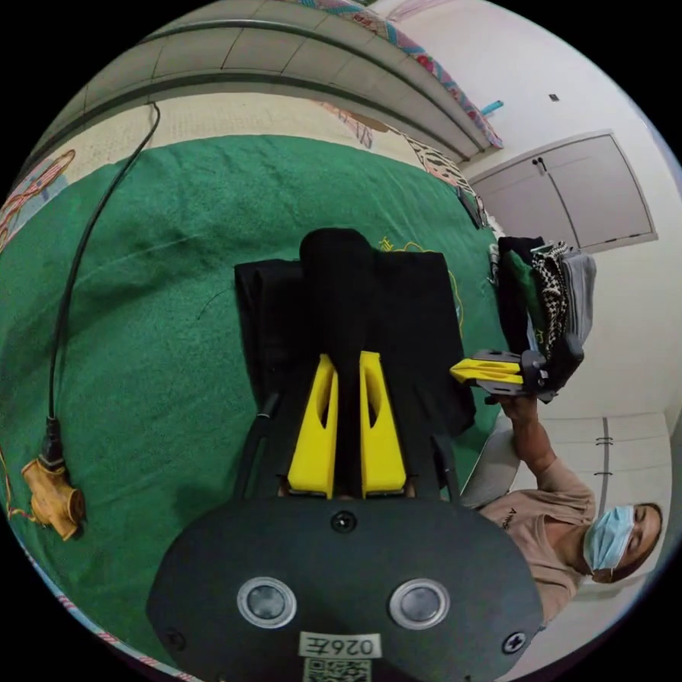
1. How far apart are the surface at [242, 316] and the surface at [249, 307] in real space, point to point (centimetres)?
roughly 1.2 centimetres
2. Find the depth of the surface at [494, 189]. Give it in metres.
roughly 1.613 metres
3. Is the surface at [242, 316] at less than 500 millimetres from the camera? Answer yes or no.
yes
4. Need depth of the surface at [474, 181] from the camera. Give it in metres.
roughly 1.703 metres
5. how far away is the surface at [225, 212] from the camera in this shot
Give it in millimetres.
roughly 192 millimetres
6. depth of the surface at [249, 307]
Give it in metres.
roughly 0.202 metres
